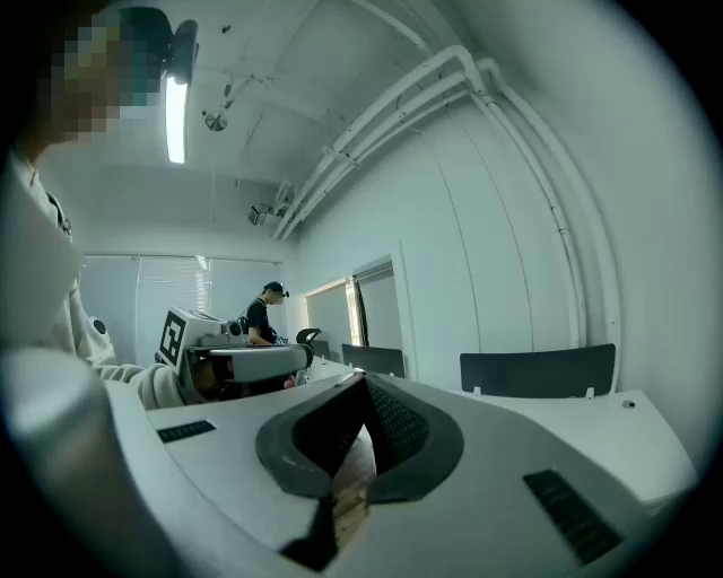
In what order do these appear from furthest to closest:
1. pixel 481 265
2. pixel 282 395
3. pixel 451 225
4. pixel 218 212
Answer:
pixel 218 212 → pixel 451 225 → pixel 481 265 → pixel 282 395

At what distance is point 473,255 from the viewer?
930mm

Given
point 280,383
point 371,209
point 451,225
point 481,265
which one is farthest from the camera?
point 371,209

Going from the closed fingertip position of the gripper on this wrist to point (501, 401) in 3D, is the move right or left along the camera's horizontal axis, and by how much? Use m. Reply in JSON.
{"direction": "right", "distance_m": 0.713}

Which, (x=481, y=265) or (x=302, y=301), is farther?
(x=302, y=301)

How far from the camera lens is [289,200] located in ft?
7.699

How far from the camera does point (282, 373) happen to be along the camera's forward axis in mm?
152

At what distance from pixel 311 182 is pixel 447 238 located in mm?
1580

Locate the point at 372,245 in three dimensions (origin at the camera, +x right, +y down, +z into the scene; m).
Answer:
(0.078, -0.414, 1.577)

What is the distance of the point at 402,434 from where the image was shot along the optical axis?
60 millimetres

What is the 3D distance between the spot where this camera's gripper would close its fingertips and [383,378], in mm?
21

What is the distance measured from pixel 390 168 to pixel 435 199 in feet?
2.104

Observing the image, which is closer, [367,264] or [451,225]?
[451,225]

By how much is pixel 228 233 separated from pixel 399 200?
9.053ft

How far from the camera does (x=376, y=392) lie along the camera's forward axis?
0.086 meters

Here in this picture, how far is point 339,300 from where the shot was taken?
7.235 ft

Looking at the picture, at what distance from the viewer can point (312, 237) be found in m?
2.547

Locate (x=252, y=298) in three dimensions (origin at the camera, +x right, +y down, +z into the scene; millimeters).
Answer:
(-1828, 154, 2504)

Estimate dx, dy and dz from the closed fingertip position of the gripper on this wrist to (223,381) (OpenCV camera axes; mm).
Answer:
(-150, 50, 38)

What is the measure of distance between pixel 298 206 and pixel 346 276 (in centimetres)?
130.8

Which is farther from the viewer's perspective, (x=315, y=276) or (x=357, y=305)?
(x=315, y=276)

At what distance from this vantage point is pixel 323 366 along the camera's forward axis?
1.815 meters

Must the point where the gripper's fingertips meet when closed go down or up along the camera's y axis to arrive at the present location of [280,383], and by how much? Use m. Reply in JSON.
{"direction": "down", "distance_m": 0.057}

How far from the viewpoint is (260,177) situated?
2278mm

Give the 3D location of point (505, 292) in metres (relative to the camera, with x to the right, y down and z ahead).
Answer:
(0.794, 0.021, 0.795)

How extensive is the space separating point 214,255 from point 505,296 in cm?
350.1

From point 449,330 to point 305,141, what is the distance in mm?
2741
